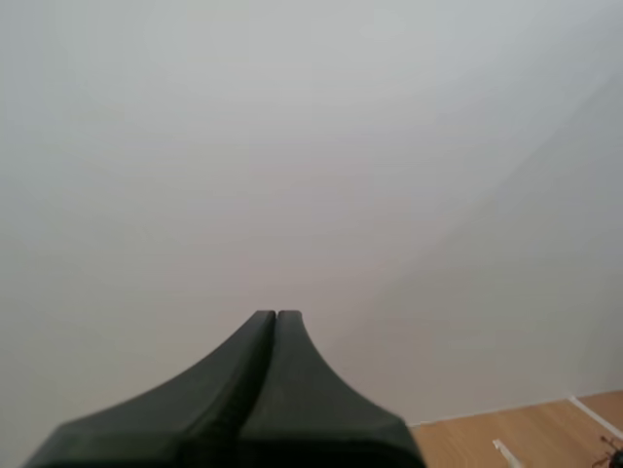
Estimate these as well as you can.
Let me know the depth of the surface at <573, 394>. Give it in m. 0.605 metres
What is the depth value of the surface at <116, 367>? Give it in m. 0.493 metres
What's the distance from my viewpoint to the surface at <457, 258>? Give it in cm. 55.0 centimetres
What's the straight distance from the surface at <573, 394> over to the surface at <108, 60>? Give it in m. 0.818 metres
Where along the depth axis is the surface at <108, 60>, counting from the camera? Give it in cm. 43.2 centimetres
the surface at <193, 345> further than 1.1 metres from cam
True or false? false
